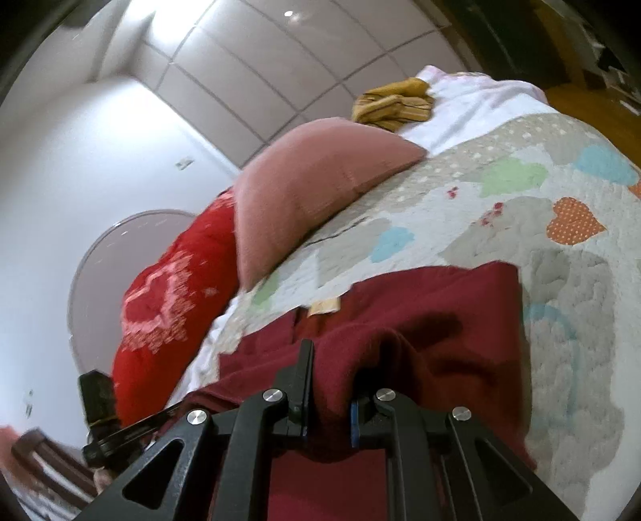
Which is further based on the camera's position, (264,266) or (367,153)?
(264,266)

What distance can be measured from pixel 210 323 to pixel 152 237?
1282mm

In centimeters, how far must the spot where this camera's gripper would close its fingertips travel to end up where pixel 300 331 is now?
17.0

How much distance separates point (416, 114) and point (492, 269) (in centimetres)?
54.9

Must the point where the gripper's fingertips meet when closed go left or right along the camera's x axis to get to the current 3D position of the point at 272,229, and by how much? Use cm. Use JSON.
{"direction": "left", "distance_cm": 8.3}

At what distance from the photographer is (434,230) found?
0.808 feet

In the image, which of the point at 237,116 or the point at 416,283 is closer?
the point at 416,283

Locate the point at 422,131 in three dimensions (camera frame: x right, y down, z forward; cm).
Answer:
(22.2, -33.2, 44.0)

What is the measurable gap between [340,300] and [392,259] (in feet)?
0.244

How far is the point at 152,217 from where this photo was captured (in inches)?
55.42

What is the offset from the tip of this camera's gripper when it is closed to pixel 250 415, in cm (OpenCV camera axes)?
(-2.2, 0.4, -6.4)

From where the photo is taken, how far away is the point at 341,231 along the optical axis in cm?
37.9

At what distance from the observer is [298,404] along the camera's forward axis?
0.072m

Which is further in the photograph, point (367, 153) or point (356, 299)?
point (367, 153)

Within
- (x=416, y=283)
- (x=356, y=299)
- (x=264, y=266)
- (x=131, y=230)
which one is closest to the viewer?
(x=416, y=283)

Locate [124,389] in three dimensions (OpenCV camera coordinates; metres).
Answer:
(-0.477, 0.260, 0.421)

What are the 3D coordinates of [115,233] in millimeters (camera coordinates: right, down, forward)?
(-1348, -326, 1194)

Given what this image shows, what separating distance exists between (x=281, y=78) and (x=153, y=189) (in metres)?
1.325

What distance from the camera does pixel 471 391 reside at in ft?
0.374

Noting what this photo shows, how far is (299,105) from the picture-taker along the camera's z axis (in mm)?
1644

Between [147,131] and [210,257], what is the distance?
2015mm

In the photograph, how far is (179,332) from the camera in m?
0.507

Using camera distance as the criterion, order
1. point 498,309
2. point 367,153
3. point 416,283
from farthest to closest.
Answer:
point 367,153
point 416,283
point 498,309

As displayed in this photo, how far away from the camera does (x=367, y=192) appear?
405mm

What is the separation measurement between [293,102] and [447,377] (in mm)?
2155

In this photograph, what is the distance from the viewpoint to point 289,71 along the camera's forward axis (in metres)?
1.391

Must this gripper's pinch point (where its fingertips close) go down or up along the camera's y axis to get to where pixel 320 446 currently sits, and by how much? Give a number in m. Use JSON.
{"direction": "down", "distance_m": 0.025}
